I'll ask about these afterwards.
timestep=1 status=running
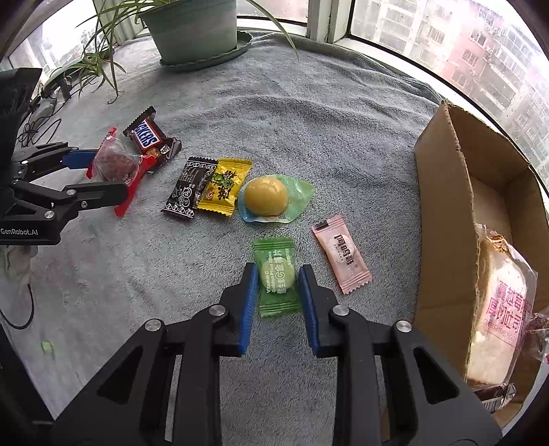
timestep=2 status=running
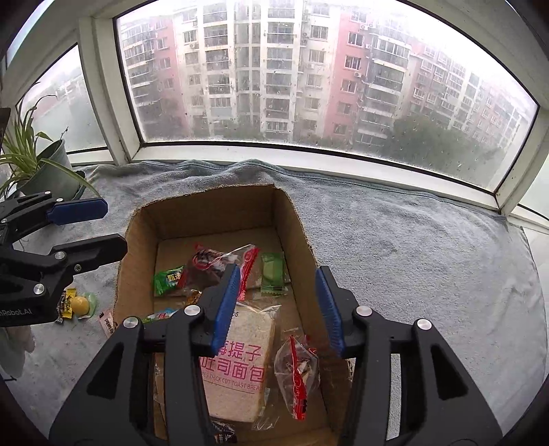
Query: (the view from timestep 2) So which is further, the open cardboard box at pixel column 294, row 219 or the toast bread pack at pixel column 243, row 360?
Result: The open cardboard box.
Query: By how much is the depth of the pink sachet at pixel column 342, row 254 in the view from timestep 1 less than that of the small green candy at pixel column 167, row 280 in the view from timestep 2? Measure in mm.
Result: 72 mm.
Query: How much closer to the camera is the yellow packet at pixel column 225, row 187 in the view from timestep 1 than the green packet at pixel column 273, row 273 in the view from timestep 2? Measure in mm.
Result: 73 mm.
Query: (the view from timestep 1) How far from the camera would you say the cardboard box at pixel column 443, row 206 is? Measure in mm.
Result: 101 mm.
